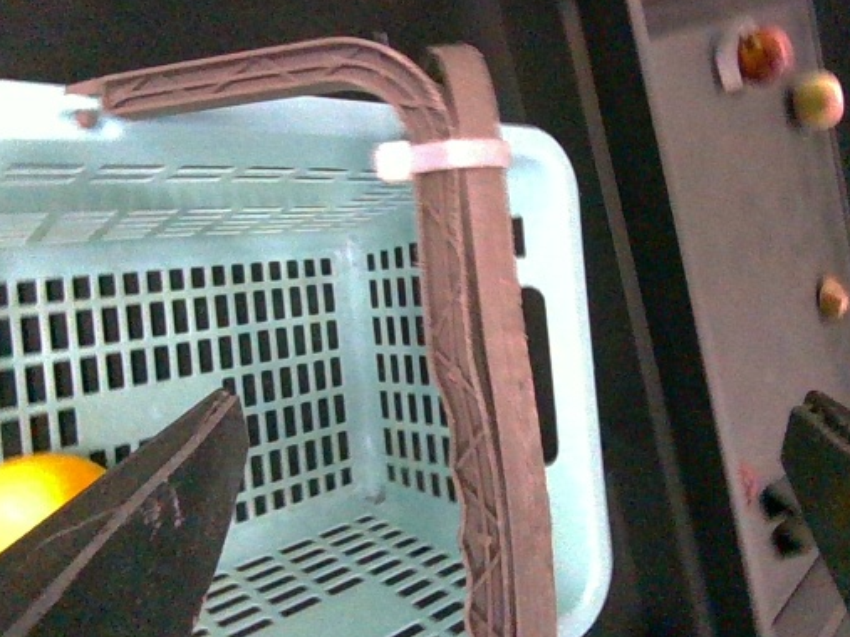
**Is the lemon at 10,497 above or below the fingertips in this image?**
The lemon at 10,497 appears below the fingertips in the image.

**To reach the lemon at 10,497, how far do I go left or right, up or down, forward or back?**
The move is 9.0 in to the left, 7.6 in down and 6.0 in forward.

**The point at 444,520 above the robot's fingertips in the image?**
No.

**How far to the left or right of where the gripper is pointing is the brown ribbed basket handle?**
Probably 0.1 in to the left.

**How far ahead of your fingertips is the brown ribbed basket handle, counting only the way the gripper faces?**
That'd be 2.7 in.

